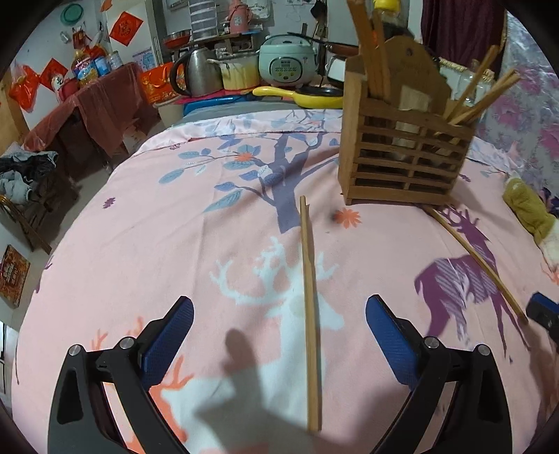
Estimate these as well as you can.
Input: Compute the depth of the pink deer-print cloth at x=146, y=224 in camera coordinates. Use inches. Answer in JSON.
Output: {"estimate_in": 8.4}
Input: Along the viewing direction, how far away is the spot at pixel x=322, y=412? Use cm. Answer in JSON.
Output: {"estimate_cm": 10.1}
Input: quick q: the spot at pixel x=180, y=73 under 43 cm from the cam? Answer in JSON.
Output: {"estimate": false}
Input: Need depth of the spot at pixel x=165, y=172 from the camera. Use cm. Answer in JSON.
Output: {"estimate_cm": 28.8}
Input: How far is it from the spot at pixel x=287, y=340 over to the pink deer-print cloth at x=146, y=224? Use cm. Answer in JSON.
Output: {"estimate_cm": 19.7}
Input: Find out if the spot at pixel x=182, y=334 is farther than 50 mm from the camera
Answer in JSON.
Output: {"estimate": true}
